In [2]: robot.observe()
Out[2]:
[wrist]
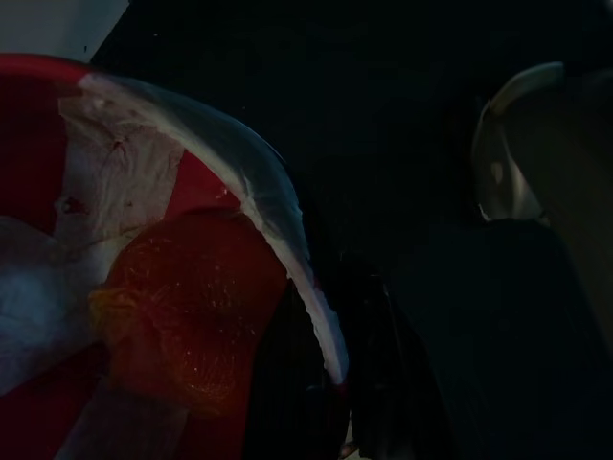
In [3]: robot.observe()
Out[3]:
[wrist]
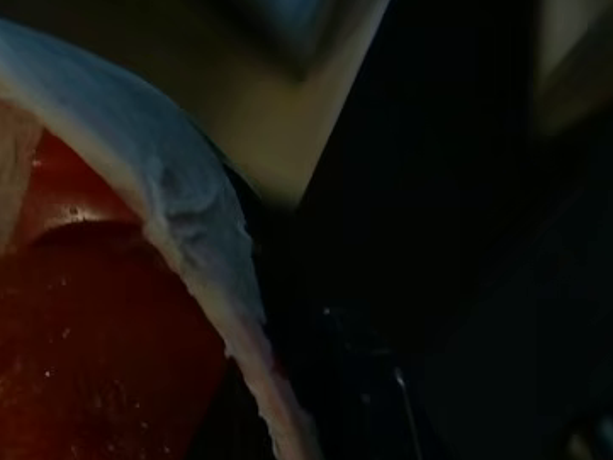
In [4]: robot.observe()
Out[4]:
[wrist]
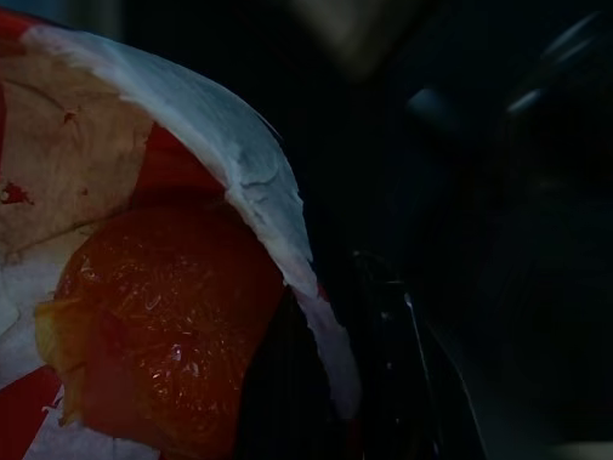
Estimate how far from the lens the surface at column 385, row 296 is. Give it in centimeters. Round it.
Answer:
7 centimetres
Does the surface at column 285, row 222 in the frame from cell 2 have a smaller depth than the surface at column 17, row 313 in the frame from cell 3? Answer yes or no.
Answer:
yes
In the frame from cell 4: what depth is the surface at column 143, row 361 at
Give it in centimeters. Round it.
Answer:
10 centimetres
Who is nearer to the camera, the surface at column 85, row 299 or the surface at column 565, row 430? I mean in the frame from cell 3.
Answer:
the surface at column 85, row 299
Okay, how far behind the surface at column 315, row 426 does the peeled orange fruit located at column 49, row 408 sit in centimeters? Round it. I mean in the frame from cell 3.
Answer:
3 centimetres
